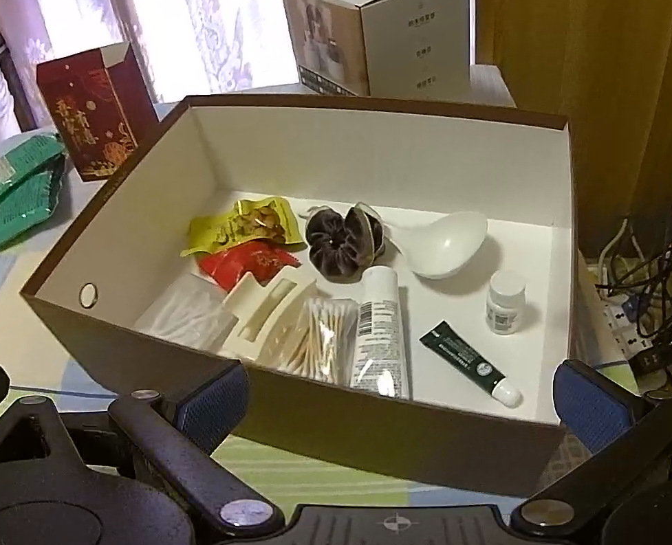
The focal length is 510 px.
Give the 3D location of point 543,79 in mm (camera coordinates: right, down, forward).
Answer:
(292, -277, 656)

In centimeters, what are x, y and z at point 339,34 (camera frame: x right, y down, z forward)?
(-0.1, -20.7, 41.5)

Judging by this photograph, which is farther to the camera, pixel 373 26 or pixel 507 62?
pixel 507 62

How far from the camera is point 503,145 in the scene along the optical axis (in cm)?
38.1

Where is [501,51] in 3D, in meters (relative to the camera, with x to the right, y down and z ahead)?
(0.222, -0.303, 0.630)

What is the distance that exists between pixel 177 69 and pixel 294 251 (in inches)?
50.64

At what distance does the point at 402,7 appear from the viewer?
1.311 ft

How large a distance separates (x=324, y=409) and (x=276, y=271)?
0.199m

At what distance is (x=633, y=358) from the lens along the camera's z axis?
0.593 metres

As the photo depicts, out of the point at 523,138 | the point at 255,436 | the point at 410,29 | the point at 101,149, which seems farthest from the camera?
the point at 101,149

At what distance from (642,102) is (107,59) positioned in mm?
750

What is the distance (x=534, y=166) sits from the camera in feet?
1.263

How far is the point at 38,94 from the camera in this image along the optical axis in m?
1.534

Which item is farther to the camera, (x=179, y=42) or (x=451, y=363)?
(x=179, y=42)

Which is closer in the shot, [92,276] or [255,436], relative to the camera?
[255,436]

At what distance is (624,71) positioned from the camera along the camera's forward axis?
0.632 m

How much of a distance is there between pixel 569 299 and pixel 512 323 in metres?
0.106

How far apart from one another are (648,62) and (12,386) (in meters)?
0.899

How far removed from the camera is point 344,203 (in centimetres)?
48.9

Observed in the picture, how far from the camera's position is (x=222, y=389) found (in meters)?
0.113

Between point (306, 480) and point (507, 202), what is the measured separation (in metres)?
0.280

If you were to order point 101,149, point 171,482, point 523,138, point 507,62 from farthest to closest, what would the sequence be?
point 507,62 → point 101,149 → point 523,138 → point 171,482

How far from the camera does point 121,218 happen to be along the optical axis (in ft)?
1.309
